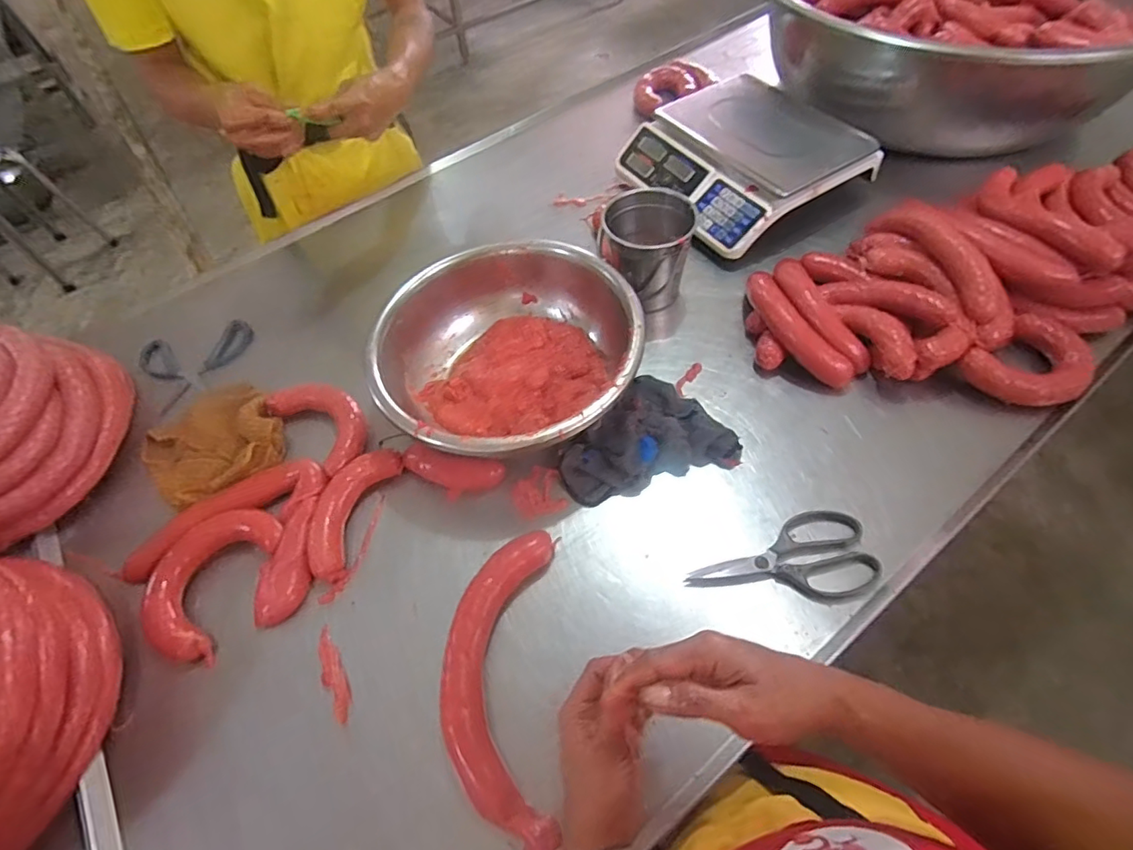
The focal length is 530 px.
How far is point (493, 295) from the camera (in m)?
0.657
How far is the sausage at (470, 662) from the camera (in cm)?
56.2
